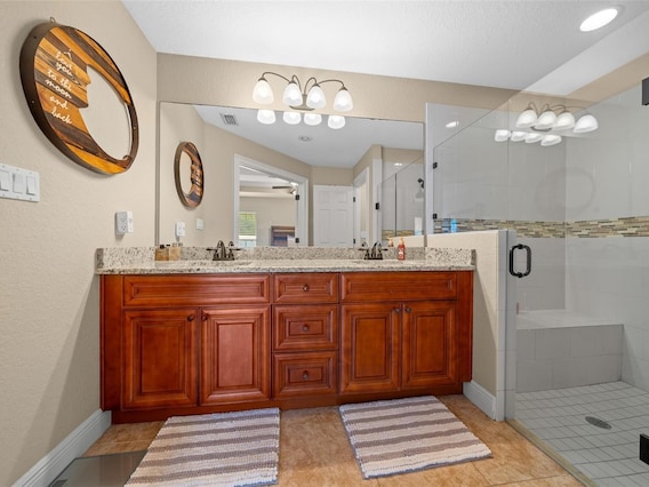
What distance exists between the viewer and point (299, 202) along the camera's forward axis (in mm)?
2261

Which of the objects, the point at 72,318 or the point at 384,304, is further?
the point at 384,304

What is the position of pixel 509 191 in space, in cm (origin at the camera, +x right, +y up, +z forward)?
(144, 41, 233)

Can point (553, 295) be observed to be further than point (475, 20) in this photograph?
Yes

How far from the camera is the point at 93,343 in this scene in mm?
1438

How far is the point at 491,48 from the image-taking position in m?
1.97

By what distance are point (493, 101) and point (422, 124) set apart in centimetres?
66

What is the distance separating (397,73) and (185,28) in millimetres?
1475

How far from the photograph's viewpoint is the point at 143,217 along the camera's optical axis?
6.23 feet

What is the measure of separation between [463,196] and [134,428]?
2.57 m

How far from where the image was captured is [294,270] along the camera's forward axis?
1.65m

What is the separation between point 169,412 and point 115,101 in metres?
1.69

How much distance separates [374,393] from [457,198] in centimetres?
155

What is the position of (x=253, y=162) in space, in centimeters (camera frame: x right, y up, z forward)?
(-53, 60, 221)

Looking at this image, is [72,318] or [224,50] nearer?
[72,318]

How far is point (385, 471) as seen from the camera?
125 centimetres

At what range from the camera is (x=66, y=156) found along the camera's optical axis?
4.09ft

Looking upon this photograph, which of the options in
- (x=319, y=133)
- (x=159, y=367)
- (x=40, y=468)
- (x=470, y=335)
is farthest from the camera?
(x=319, y=133)

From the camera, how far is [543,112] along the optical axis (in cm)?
231

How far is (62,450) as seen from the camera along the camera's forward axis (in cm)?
124

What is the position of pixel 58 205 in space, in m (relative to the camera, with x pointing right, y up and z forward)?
(-1.08, 0.16, 1.22)

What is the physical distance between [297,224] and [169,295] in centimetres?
102

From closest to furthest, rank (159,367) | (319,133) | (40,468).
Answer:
1. (40,468)
2. (159,367)
3. (319,133)
